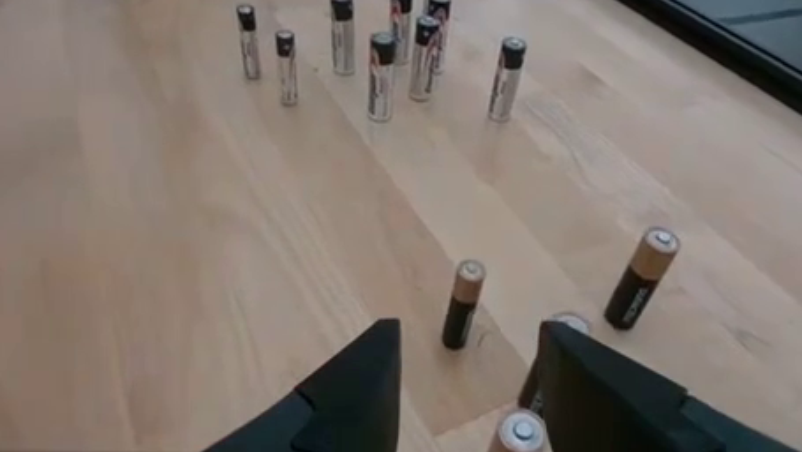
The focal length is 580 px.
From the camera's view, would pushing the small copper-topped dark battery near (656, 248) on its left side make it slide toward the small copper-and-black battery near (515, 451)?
no
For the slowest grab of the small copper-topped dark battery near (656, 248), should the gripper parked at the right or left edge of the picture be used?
left
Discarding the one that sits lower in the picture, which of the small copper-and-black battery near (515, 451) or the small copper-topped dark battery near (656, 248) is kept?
the small copper-topped dark battery
